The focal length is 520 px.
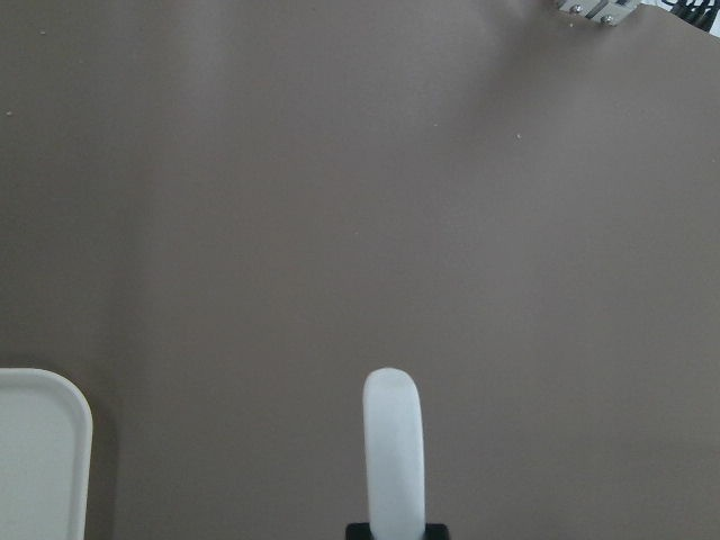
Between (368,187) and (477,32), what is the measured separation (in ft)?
0.566

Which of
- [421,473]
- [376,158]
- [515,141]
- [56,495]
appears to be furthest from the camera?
[515,141]

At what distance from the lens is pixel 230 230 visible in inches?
13.37

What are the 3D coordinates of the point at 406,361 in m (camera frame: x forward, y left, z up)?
(0.359, -0.032, -0.061)

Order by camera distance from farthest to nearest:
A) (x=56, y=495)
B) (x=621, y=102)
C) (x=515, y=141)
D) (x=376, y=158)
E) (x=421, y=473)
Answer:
1. (x=621, y=102)
2. (x=515, y=141)
3. (x=376, y=158)
4. (x=56, y=495)
5. (x=421, y=473)

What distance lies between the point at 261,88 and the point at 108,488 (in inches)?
10.61

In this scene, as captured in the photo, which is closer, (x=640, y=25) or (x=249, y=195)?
(x=249, y=195)

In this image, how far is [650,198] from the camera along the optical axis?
452 mm

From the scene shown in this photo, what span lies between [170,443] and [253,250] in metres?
0.127

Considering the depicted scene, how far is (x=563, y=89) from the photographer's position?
17.52 inches

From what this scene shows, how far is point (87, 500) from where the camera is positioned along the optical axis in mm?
288

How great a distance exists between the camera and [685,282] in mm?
447

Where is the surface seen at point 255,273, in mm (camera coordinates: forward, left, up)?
(339, 68, -1)

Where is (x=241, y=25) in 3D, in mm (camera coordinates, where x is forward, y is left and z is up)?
(368, 84, 175)

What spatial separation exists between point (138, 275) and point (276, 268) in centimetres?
8.3

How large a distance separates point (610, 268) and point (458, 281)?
139 millimetres

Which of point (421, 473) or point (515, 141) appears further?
point (515, 141)

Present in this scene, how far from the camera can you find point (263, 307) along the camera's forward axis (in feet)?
1.106

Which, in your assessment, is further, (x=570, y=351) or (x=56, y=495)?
(x=570, y=351)

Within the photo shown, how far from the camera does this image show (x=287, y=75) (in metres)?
0.372

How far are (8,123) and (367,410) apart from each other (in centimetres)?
29.8

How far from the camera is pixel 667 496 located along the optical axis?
402 mm

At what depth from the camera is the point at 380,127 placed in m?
0.386
